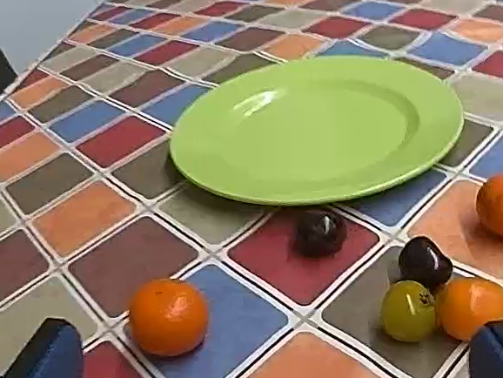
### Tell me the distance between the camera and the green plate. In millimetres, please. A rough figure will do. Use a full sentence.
The scene depth at the green plate is 414 millimetres.

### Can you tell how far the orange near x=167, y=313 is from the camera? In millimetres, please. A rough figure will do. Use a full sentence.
The z-distance from the camera to the orange near x=167, y=313 is 243 millimetres.

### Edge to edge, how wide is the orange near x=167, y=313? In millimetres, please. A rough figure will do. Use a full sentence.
The orange near x=167, y=313 is roughly 38 millimetres across.

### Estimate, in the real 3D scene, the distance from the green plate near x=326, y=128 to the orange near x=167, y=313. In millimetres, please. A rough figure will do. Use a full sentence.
The Euclidean distance from the green plate near x=326, y=128 to the orange near x=167, y=313 measures 219 millimetres.

